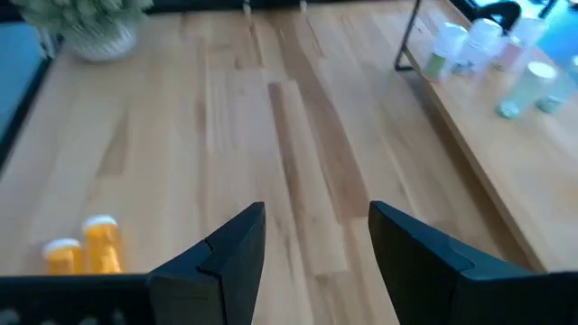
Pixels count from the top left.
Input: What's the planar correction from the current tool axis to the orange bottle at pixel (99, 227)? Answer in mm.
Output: 196mm to the left and 98mm down
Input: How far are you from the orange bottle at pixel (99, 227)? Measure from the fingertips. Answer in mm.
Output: 261mm
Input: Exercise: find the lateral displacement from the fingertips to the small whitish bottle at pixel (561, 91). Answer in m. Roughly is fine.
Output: 0.29m to the right
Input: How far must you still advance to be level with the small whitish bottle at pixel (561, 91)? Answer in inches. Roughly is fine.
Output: 10in
